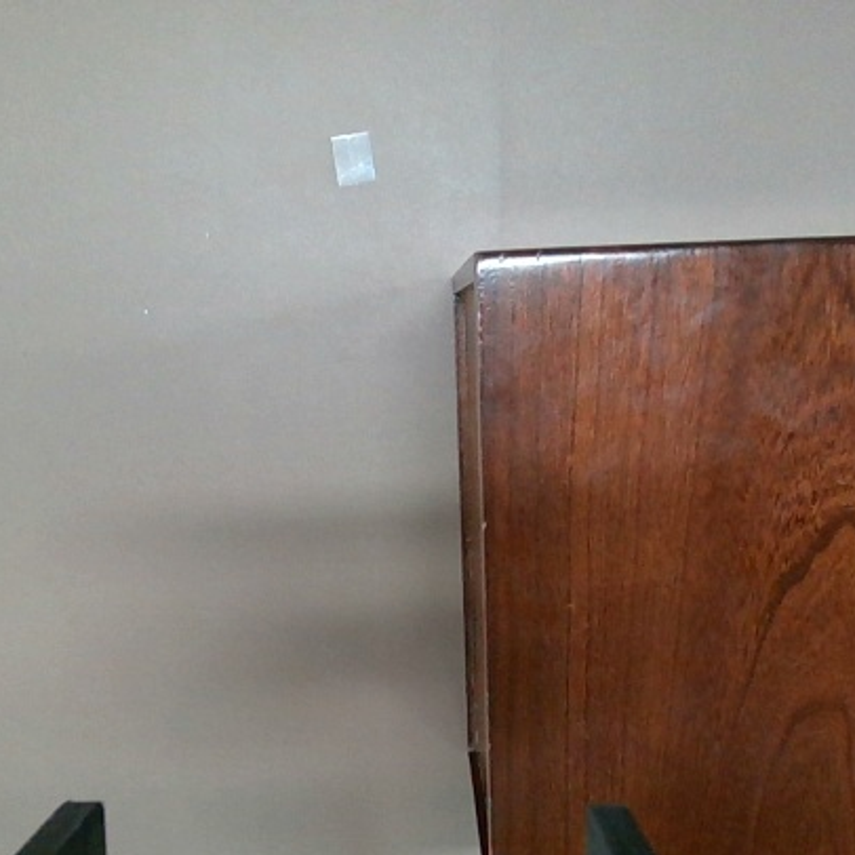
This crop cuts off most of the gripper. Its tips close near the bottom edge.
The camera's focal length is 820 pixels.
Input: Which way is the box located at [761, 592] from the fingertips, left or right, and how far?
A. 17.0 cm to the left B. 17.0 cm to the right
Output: B.
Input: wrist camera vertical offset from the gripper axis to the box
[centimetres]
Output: 1.1 cm up.
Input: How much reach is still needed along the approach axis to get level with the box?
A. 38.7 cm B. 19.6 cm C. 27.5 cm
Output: B.
